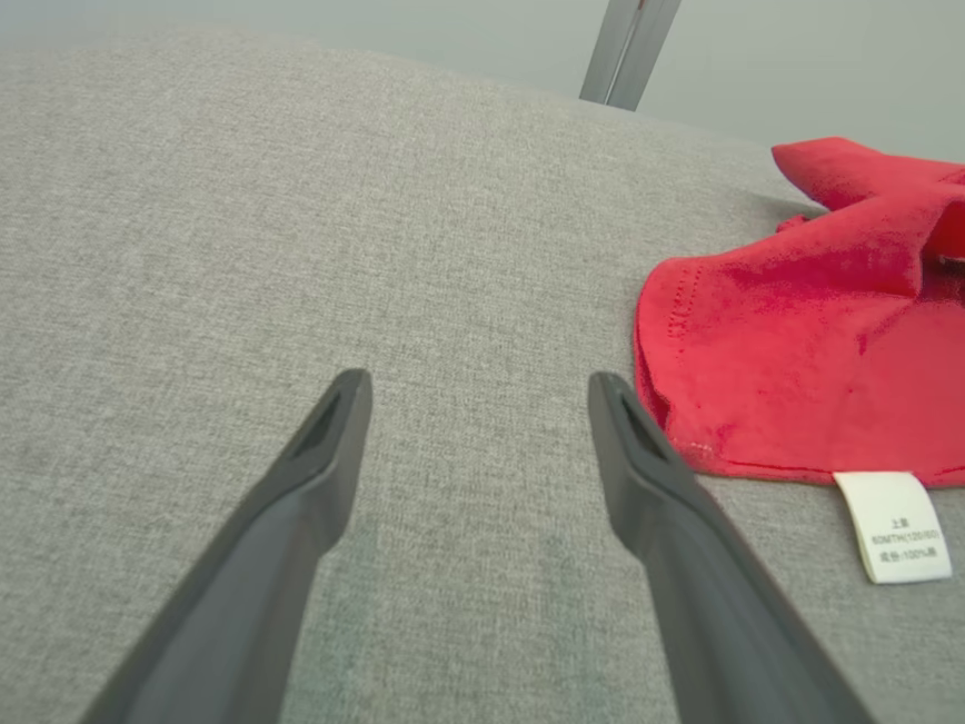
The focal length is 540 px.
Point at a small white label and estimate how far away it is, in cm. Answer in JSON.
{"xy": [897, 526], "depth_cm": 15.0}
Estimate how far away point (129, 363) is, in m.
0.15
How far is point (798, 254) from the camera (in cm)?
19.1
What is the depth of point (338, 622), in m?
0.12
